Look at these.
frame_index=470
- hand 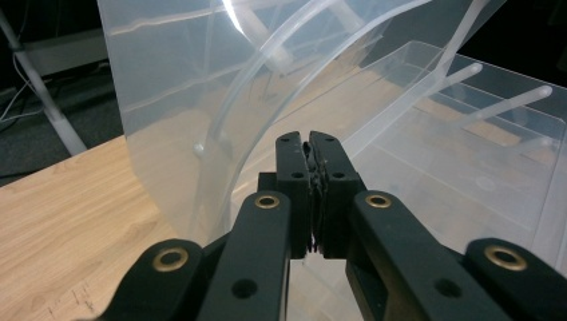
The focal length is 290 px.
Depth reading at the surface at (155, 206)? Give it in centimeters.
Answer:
36.0
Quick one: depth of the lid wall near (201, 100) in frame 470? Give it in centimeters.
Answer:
10.9
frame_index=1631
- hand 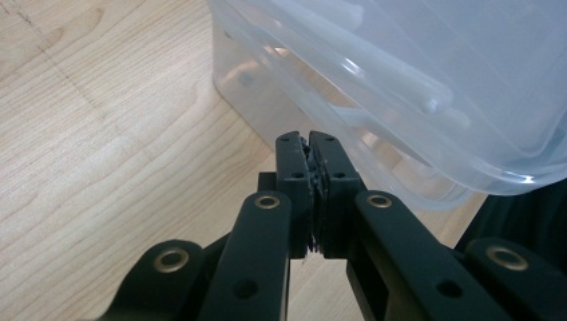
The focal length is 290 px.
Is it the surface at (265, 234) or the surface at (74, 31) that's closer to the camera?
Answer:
surface at (265, 234)
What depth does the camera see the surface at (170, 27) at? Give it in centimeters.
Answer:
24.4
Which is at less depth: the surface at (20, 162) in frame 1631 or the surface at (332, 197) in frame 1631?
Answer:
surface at (332, 197) in frame 1631
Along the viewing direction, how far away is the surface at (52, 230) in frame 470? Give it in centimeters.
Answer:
32.7
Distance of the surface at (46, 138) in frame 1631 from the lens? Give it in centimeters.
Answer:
20.2
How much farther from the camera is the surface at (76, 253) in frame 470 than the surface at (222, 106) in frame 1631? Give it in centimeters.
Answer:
7.1
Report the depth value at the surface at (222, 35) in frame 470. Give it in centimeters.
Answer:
9.2
